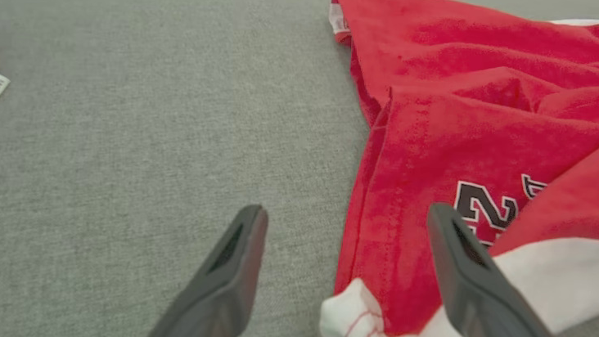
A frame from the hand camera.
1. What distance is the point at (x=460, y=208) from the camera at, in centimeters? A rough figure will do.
approx. 17 cm
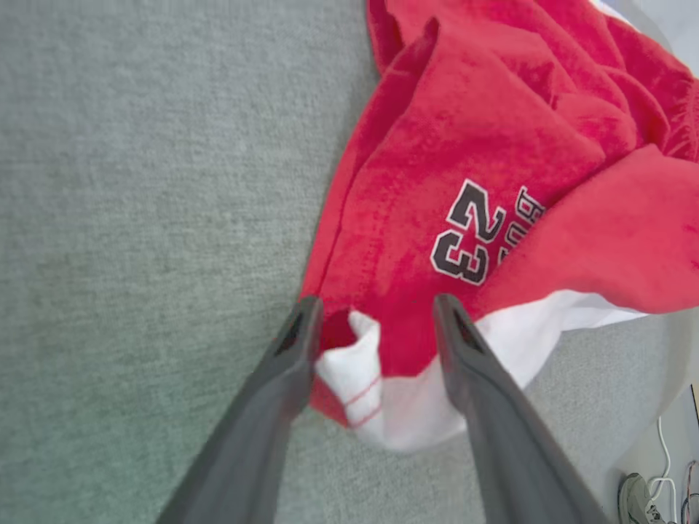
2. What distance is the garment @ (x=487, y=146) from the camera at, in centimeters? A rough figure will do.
approx. 13 cm
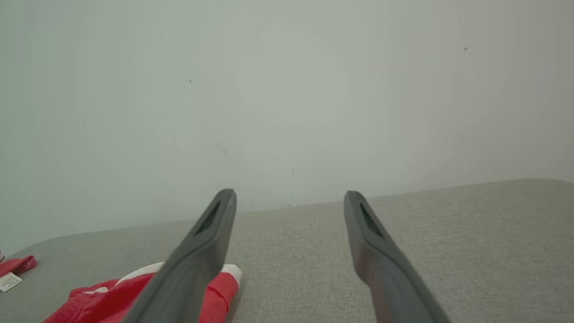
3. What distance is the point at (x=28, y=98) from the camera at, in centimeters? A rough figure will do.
approx. 70 cm
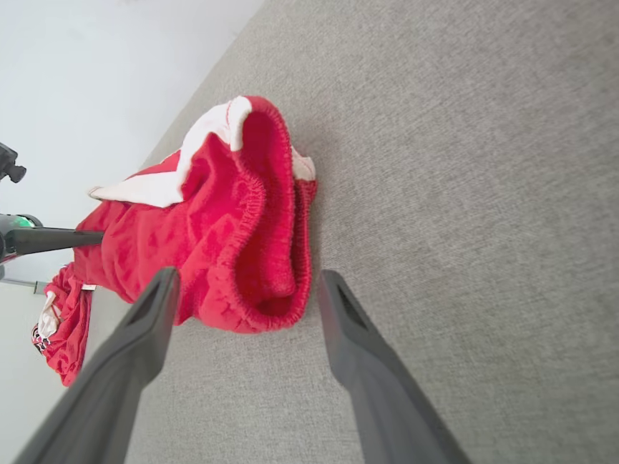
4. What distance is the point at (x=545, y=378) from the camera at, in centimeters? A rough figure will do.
approx. 12 cm
